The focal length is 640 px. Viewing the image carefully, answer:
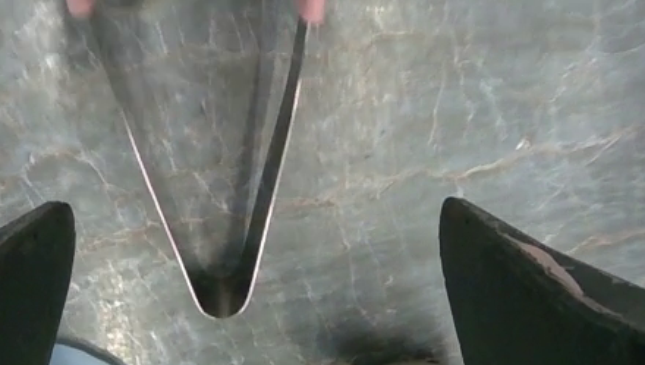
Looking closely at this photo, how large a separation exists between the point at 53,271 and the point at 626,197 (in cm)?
20.3

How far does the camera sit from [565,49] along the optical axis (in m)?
0.21

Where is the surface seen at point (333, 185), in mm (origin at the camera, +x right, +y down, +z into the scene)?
(3, 1, 219)

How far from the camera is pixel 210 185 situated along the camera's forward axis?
210 millimetres

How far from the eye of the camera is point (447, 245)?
0.482 feet

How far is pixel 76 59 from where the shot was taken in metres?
0.18

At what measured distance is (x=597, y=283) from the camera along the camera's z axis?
10.3 centimetres

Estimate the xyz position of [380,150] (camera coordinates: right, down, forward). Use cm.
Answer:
(1.9, -1.1, 21.4)

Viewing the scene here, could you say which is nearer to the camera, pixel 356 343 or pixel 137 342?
pixel 137 342

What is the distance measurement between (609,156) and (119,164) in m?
0.17

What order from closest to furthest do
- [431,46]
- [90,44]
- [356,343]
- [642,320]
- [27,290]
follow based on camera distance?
[642,320], [27,290], [90,44], [431,46], [356,343]

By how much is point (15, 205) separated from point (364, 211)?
11.8 cm

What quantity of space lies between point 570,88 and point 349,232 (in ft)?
0.29

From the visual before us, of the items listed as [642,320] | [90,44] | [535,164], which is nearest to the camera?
[642,320]

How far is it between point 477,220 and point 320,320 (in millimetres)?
132

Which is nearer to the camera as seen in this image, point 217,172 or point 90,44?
point 90,44

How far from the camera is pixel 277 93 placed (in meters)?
0.20

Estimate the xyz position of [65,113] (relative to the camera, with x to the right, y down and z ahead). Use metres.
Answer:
(-0.079, -0.021, 0.186)

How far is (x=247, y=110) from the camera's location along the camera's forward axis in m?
0.20

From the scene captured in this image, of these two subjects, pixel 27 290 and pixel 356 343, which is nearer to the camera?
pixel 27 290

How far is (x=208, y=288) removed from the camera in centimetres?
23.3

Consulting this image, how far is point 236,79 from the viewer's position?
19.1 cm

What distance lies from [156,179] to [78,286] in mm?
53
